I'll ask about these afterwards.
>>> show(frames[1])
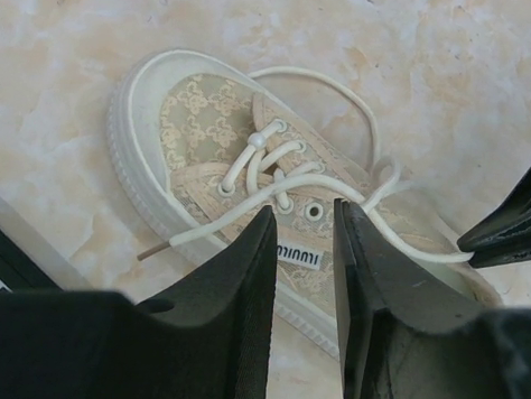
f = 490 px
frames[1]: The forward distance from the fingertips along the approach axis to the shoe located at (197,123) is 10 centimeters.
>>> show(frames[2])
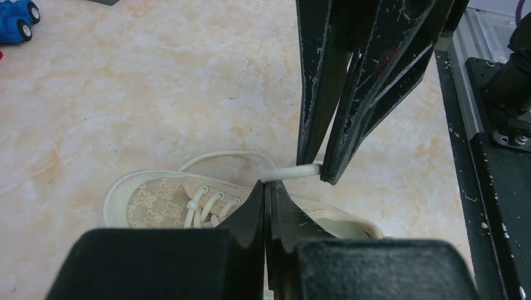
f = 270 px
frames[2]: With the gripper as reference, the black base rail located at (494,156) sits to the right.
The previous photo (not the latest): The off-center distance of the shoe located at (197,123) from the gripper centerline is 6 centimeters left.
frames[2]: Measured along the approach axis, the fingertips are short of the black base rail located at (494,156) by 14 centimeters.
